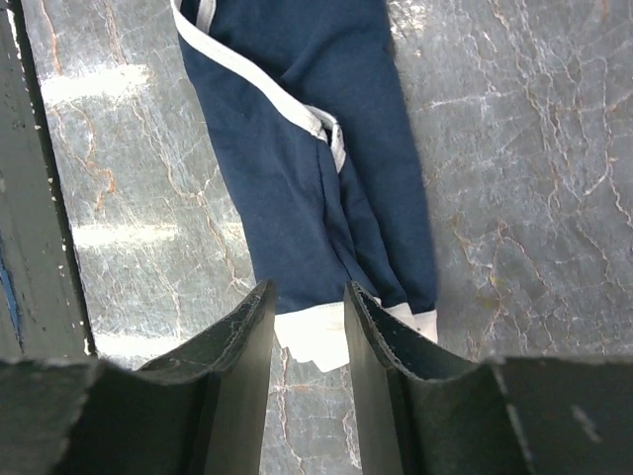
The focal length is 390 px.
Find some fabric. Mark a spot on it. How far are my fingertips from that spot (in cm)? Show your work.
Where the fingertips would meet: at (309, 292), depth ≈ 14.9 cm
Fabric: at (293, 78), depth ≈ 17.1 cm
Forward = object depth − fingertip depth = 17.1 − 14.9 = 2.2 cm
Right of the fingertips ≈ -0.8 cm
Down from the fingertips ≈ -9.1 cm
Distance = √(forward² + right² + down²) = √(2.2² + (-0.8)² + (-9.1)²) = 9.4 cm
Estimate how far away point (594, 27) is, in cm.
14.7
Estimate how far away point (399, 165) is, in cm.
17.1
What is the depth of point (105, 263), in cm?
24.6
